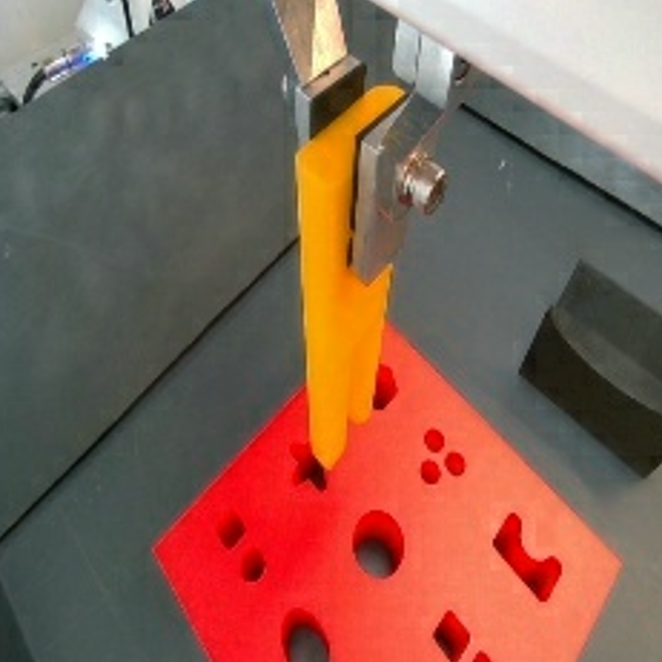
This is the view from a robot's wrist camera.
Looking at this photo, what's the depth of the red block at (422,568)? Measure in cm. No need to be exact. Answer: I'd estimate 31 centimeters.
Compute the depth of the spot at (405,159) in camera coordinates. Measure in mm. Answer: The depth is 109 millimeters.
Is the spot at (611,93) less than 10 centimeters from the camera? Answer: Yes.
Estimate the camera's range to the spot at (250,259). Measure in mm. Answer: 476 millimeters, roughly.
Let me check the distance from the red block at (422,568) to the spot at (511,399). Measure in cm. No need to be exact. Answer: Somewhere around 17 centimeters.
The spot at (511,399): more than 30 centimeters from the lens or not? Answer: Yes.
